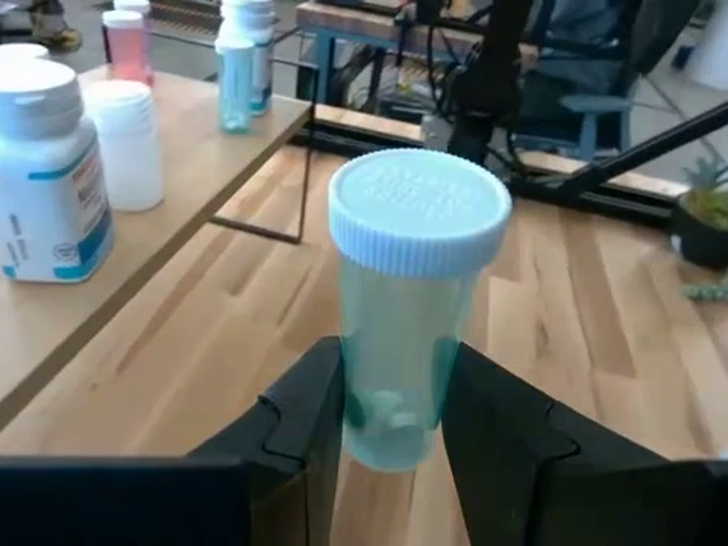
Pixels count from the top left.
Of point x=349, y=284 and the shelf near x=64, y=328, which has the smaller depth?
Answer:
point x=349, y=284
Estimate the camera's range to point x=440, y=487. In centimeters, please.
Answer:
31.9
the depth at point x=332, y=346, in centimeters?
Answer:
9.9
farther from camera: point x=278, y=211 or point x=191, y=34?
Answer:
point x=191, y=34
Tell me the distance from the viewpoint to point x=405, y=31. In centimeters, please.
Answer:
150.4
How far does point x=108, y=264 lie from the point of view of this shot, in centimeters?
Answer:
22.6
